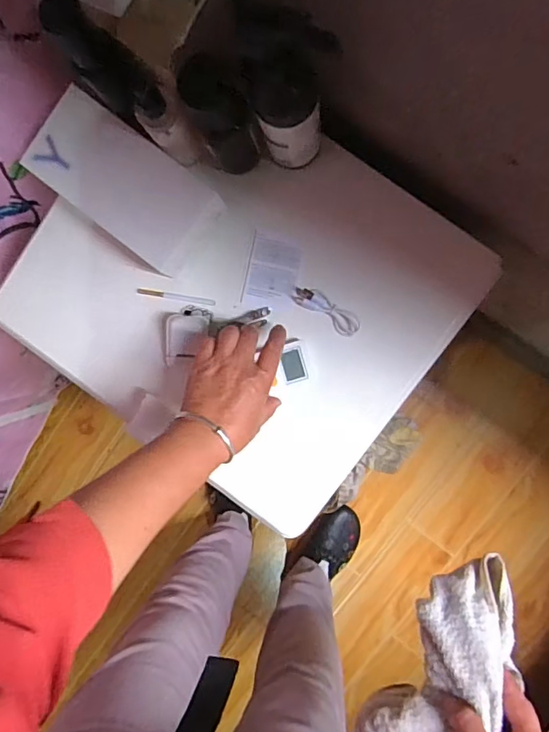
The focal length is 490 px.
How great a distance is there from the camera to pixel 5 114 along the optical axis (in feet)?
1.53

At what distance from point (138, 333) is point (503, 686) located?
482mm

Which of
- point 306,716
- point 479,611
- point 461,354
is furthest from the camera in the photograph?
point 461,354

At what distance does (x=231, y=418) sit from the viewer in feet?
1.39

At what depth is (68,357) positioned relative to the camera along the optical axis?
549 mm

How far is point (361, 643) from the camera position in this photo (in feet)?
3.35

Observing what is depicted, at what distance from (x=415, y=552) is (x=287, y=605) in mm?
318

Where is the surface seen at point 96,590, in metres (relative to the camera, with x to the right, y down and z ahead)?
(-0.115, 0.146, 0.316)

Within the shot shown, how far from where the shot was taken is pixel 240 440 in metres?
0.43

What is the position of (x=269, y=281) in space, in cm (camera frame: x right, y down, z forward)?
(-0.5, -9.1, 52.2)

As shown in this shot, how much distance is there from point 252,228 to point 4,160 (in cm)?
26.2

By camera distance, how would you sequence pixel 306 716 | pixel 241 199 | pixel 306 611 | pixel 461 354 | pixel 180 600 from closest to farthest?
pixel 241 199, pixel 306 716, pixel 180 600, pixel 306 611, pixel 461 354

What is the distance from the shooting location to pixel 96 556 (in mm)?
317

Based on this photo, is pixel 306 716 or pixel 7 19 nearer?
pixel 7 19

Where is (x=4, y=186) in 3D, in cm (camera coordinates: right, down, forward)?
(-29.5, -19.7, 53.3)

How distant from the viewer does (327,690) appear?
0.65 meters

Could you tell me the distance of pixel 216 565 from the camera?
2.609 ft

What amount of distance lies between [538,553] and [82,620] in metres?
0.98

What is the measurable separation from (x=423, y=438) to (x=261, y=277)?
0.63m

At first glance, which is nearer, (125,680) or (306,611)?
(125,680)

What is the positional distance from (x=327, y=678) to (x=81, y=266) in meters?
0.63

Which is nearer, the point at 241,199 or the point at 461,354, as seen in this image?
the point at 241,199

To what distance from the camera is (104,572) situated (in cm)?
32.2
